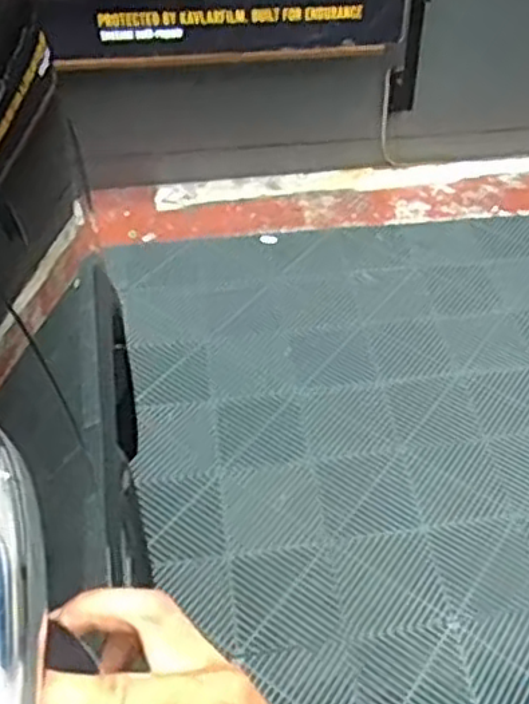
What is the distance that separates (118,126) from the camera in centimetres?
228.7

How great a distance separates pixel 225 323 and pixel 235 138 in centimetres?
65.7

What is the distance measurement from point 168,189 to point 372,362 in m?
0.83

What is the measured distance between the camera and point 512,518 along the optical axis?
5.285 feet

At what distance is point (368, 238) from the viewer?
2177 millimetres

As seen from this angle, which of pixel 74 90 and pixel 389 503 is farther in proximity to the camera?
pixel 74 90

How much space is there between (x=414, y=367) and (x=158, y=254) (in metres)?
0.70

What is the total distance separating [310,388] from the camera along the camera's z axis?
1.84 meters

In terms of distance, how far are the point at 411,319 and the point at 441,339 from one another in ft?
0.30

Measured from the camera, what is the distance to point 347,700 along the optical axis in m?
1.41

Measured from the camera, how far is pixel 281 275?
2.08 meters

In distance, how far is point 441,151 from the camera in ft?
7.88

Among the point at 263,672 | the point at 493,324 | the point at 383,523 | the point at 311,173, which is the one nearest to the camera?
the point at 263,672

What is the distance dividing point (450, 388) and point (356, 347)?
0.813 ft

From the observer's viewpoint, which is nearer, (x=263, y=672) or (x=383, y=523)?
(x=263, y=672)

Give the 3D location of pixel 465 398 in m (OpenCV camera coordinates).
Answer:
(0.469, 0.107, 1.845)

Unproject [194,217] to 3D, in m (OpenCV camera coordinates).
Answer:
(-0.192, -0.376, 2.226)

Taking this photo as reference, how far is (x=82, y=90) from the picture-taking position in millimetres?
2201

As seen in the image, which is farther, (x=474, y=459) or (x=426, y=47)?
(x=426, y=47)

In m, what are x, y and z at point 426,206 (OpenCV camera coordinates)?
(0.470, -0.422, 2.266)

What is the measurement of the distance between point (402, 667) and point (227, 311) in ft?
2.99

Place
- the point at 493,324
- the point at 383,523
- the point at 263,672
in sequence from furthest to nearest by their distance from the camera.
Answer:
1. the point at 493,324
2. the point at 383,523
3. the point at 263,672

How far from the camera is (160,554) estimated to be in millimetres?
1557
